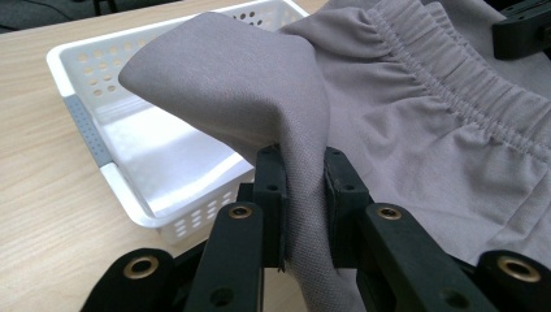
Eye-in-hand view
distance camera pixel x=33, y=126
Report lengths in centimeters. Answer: The depth is 30.6 centimeters.
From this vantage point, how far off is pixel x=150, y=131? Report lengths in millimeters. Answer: Around 327 millimeters.
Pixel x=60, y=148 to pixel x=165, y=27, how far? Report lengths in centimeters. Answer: Approximately 17.3 centimeters.
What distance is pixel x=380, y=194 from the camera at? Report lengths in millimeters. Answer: Somewhere near 164 millimeters.
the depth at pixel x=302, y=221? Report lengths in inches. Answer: I'd say 3.5 inches.
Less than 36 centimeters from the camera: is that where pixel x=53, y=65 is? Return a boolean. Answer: true
